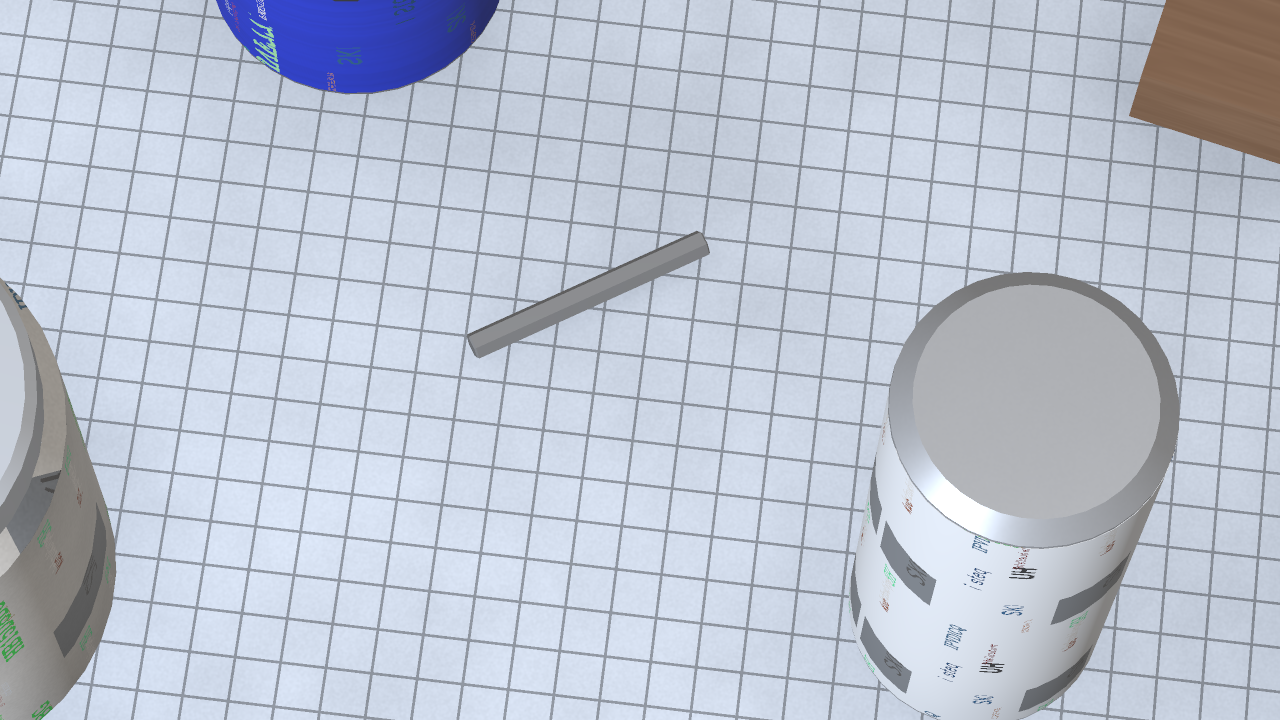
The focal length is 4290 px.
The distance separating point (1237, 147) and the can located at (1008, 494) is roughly 19.2cm.
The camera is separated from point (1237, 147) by 93.8cm.
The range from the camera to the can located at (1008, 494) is 77.1cm.
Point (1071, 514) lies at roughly 77.0cm from the camera.
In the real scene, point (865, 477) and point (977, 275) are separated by 5.2cm, point to point.
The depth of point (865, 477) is 91.3cm.
